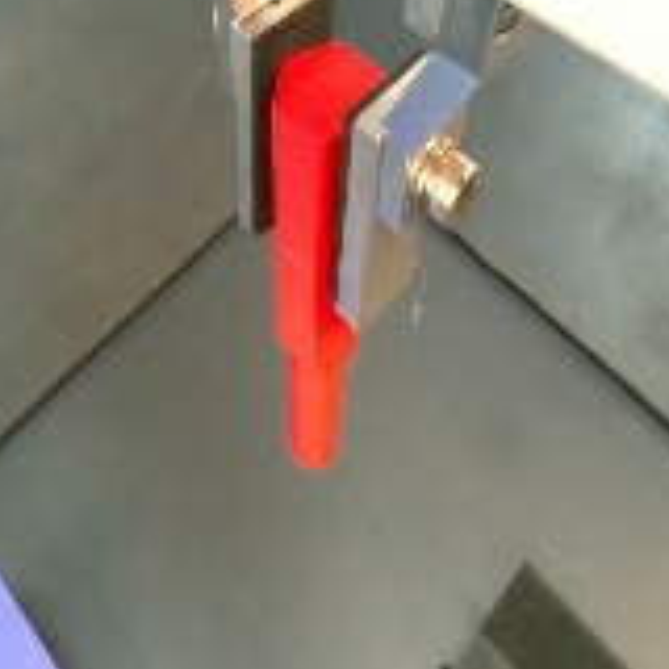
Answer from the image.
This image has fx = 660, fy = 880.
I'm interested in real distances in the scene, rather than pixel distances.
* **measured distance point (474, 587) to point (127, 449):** 221 millimetres
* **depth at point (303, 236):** 144 millimetres
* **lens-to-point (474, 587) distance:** 388 millimetres
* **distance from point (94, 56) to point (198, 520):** 233 millimetres
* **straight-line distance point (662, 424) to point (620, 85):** 168 millimetres
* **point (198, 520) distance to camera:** 388 millimetres
